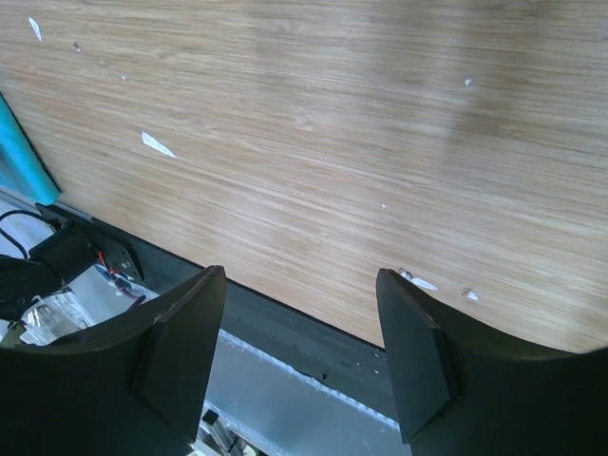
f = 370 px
Question: If you measured from the camera, would pixel (239, 95) or pixel (148, 357) be closer?
Answer: pixel (148, 357)

Question: which is nearer, pixel (235, 72) or pixel (35, 230)
Answer: pixel (235, 72)

Question: Which is nearer to us in this shot, pixel (89, 73) or pixel (450, 194)?
Answer: pixel (450, 194)

